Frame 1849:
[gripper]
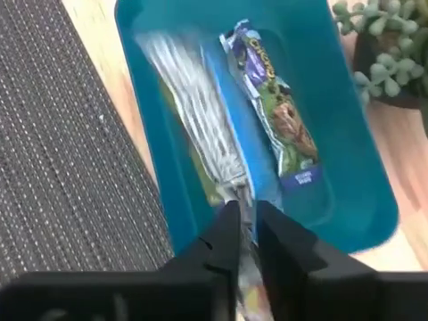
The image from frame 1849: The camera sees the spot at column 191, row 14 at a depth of 0.208 m.
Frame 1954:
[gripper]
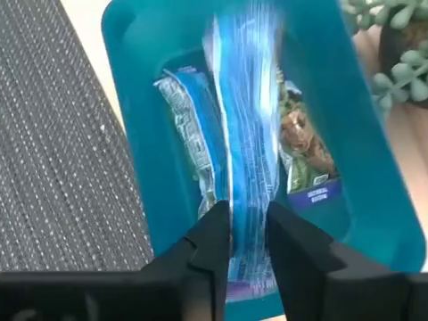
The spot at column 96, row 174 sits 0.225 m from the camera.
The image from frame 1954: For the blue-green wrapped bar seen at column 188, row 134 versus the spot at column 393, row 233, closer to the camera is the spot at column 393, row 233.
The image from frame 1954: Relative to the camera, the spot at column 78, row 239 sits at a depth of 0.220 m.
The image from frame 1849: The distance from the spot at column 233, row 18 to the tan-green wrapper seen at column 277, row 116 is 0.084 m.
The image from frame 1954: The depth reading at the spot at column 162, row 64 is 0.219 m.
